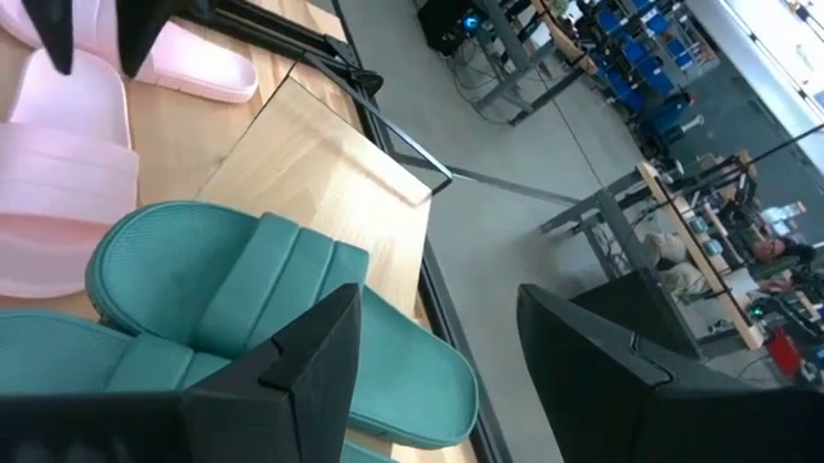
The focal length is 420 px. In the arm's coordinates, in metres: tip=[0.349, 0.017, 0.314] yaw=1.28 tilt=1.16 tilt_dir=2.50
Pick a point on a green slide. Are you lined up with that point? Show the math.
Green slide: at (207, 274)
Spot straight below the gripper: (214, 432)
Error right in the picture ≈ -0.035 m
Error up in the picture ≈ 0.068 m
Picture right, in the arm's axes = (cos(yaw), sin(yaw)) = (cos(1.28), sin(1.28)) = (0.287, 0.958)
Picture up, in the arm's axes = (-sin(yaw), cos(yaw)) = (-0.958, 0.287)
Move = error right × picture right + error up × picture up = -0.035 × (0.287, 0.958) + 0.068 × (-0.958, 0.287) = (-0.075, -0.014) m
New position = tip + move = (0.349, 0.017) + (-0.075, -0.014) = (0.274, 0.003) m
Length of the move = √((-0.075)² + (-0.014)²) = 0.076 m
Lined up (within 0.02 m)? 0.076 ≥ 0.02, so no
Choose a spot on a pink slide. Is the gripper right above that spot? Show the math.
Pink slide: at (67, 154)
Spot straight below the gripper: (214, 432)
Error right in the picture ≈ -0.144 m
Error up in the picture ≈ 0.197 m
Picture right, in the arm's axes = (cos(yaw), sin(yaw)) = (cos(1.28), sin(1.28)) = (0.287, 0.958)
Picture up, in the arm's axes = (-sin(yaw), cos(yaw)) = (-0.958, 0.287)
Move = error right × picture right + error up × picture up = -0.144 × (0.287, 0.958) + 0.197 × (-0.958, 0.287) = (-0.230, -0.081) m
New position = tip + move = (0.349, 0.017) + (-0.230, -0.081) = (0.119, -0.064) m
Length of the move = √((-0.230)² + (-0.081)²) = 0.244 m
Lined up (within 0.02 m)? 0.244 ≥ 0.02, so no
